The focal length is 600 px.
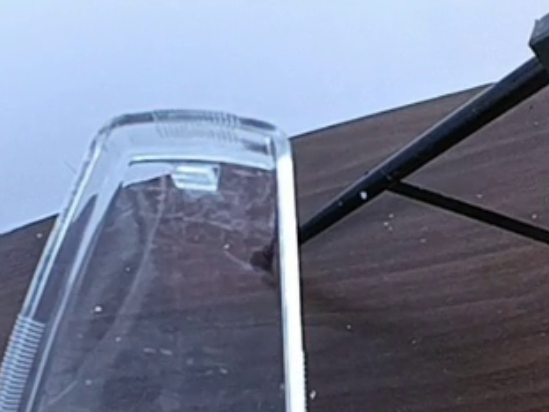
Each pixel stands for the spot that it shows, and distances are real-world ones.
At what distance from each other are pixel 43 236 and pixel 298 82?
0.360m

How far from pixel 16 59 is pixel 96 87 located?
9.5cm

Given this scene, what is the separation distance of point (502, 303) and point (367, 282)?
0.326ft

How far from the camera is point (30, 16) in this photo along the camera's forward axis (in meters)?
0.549

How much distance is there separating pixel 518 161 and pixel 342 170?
0.152 m

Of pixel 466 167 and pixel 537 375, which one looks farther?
pixel 466 167

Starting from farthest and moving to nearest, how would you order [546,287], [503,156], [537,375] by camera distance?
[503,156] → [546,287] → [537,375]

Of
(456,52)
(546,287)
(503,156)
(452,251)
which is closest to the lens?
(546,287)

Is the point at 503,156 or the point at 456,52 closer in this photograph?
the point at 503,156

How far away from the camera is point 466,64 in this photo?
20.29 inches

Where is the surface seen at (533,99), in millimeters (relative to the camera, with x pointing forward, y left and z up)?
(474, -218, 95)

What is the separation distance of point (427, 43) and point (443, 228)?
185 millimetres

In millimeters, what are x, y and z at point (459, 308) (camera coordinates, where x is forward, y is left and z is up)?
(366, -118, -64)

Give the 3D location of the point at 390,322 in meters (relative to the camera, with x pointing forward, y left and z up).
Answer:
(0.382, -0.076, -0.076)

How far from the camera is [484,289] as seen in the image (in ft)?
1.205

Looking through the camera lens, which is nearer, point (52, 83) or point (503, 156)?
point (503, 156)

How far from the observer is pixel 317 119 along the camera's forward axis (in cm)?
58.5

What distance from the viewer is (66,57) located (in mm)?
579

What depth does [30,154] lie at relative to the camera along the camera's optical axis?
677 mm

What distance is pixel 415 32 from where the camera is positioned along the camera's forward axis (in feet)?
1.661

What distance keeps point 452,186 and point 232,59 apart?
0.239 m

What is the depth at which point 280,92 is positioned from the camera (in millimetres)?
572

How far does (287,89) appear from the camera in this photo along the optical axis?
569 millimetres
